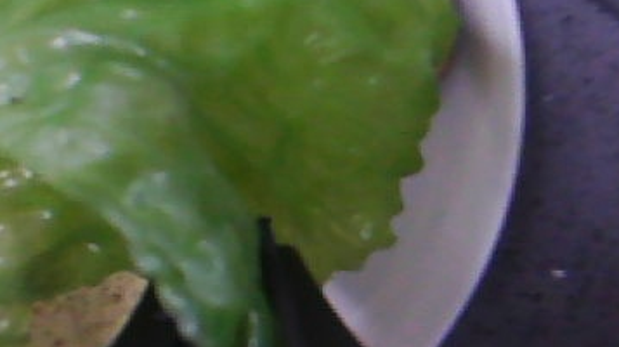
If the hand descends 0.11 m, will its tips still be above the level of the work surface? no
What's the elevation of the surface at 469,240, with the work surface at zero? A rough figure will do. 0.02 m
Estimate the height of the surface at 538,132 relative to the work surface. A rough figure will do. 0.00 m
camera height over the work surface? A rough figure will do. 0.20 m
